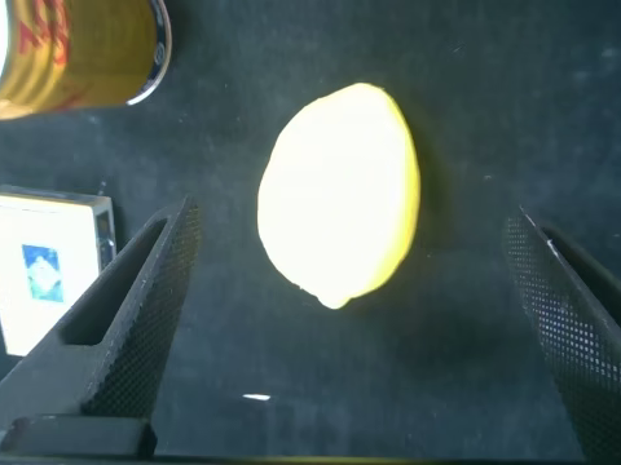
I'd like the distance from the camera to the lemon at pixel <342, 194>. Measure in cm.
15.5
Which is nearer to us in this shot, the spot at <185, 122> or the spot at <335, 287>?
spot at <335, 287>
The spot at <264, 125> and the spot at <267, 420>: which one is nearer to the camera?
spot at <264, 125>
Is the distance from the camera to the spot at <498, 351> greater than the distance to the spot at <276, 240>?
yes
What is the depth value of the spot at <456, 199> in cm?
19.3
